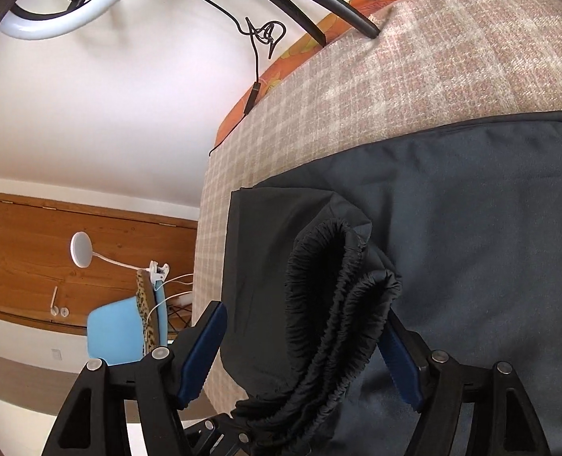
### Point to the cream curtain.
I'd need a view that shows the cream curtain, and this one doesn't.

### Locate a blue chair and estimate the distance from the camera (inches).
(121, 338), 36 in

